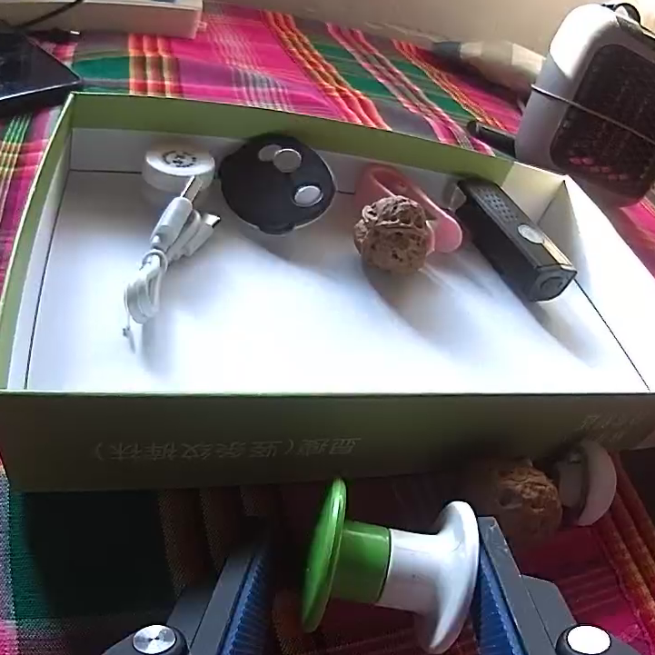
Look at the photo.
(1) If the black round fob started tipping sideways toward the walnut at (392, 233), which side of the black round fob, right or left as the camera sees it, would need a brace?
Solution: Right.
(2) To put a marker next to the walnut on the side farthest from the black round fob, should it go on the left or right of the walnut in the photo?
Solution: Right.
